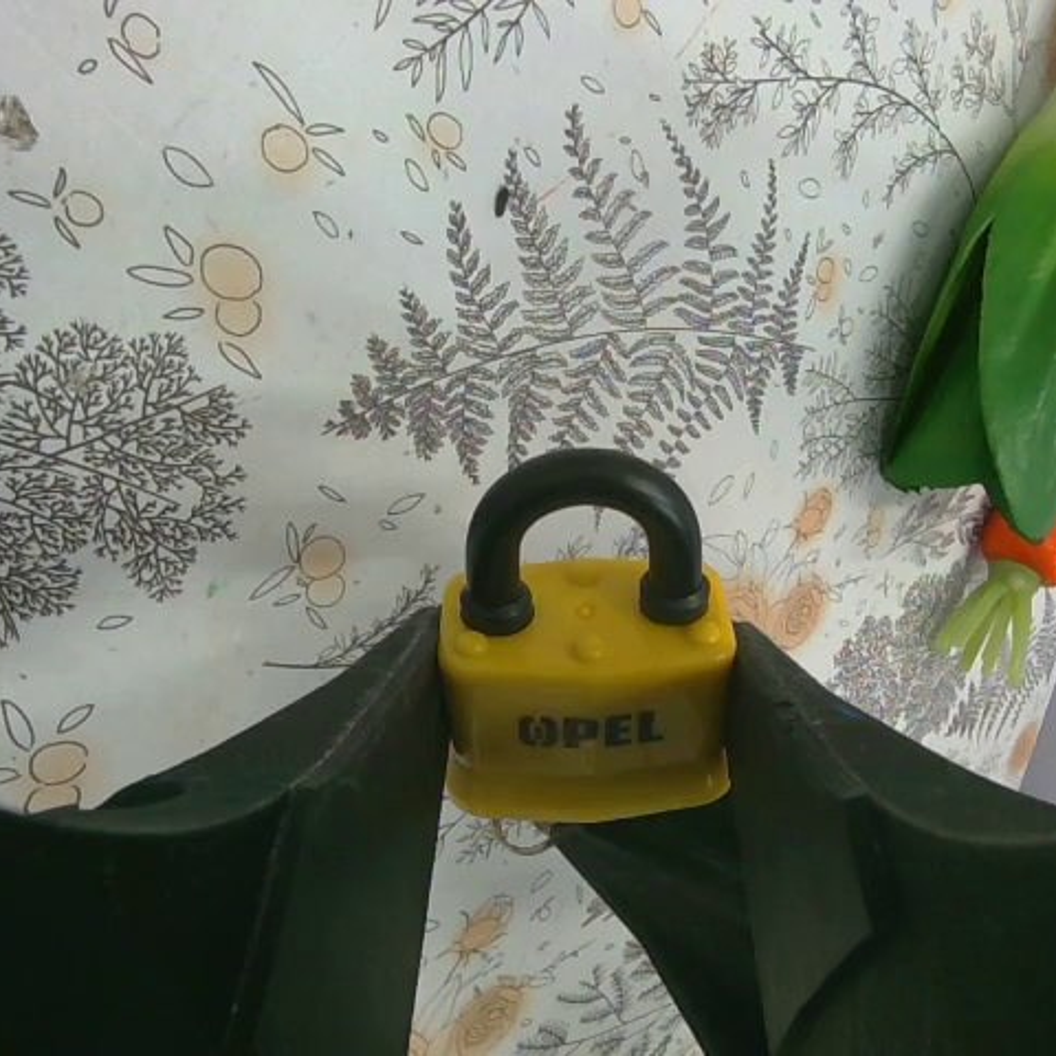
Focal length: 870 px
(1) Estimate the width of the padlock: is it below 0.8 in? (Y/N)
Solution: N
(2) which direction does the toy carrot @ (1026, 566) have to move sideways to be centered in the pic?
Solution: left
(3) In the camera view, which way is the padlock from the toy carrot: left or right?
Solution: left
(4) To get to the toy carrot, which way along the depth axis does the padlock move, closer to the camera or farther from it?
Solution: farther
